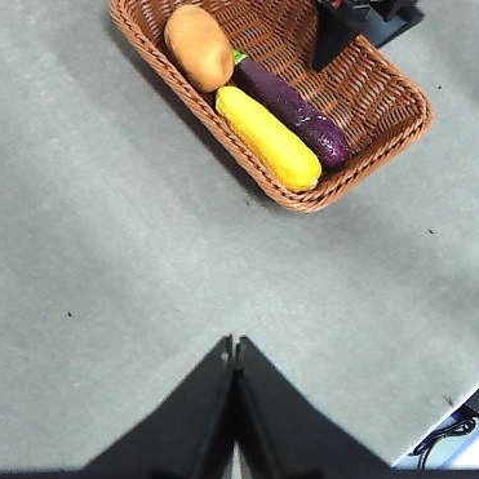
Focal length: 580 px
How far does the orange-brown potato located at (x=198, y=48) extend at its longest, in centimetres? 9.2
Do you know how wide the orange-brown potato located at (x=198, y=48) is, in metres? 0.056
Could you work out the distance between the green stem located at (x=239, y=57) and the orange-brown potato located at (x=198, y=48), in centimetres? 4.9
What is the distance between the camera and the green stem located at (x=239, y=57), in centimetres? 59.3
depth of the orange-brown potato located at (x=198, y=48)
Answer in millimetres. 566
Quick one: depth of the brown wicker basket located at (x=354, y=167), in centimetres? 51.9
